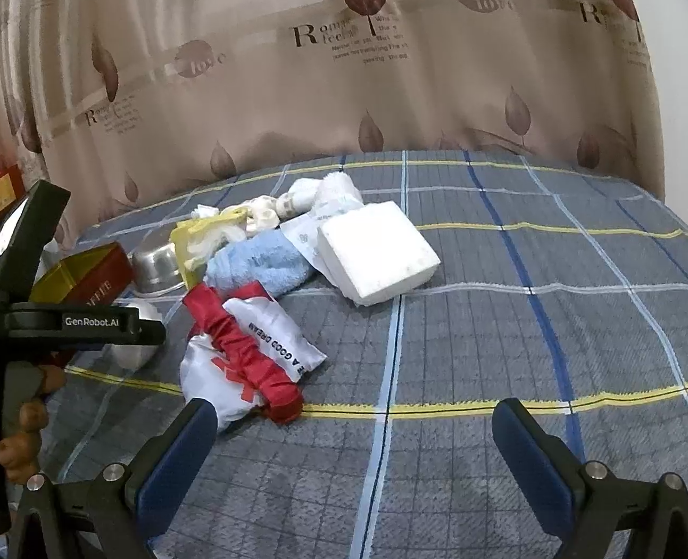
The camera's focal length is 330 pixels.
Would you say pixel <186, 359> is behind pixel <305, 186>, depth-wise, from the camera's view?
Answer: no
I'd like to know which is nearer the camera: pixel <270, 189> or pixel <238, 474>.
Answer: pixel <238, 474>
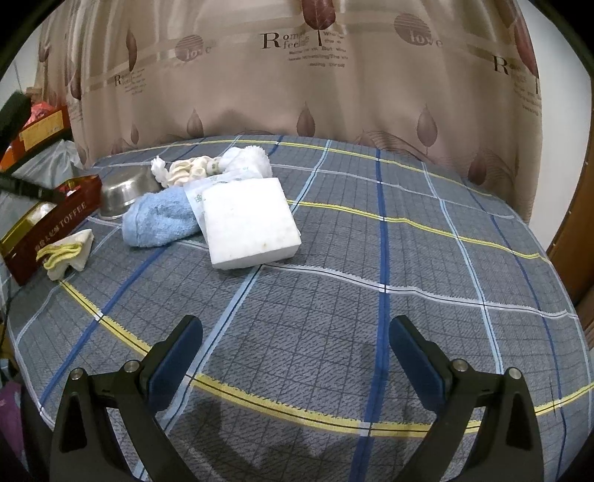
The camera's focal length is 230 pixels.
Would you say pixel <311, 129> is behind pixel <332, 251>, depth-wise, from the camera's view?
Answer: yes
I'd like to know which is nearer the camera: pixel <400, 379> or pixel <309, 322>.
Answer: pixel <400, 379>
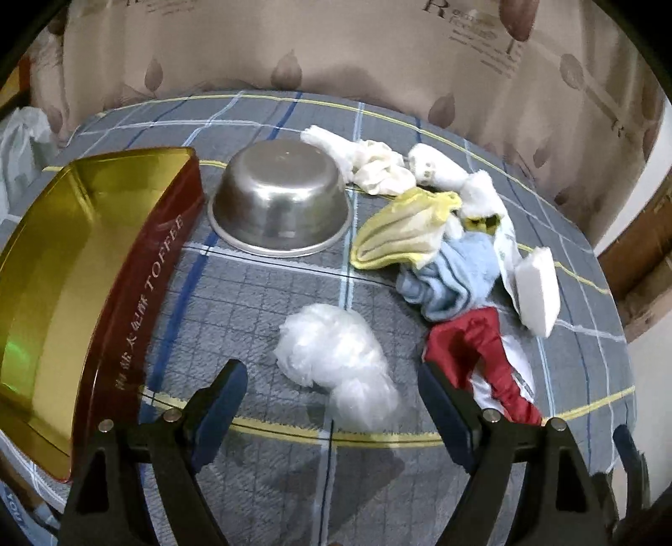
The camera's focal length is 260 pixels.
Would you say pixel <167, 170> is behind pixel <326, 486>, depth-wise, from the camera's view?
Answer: yes
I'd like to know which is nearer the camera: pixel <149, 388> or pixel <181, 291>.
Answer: pixel <149, 388>
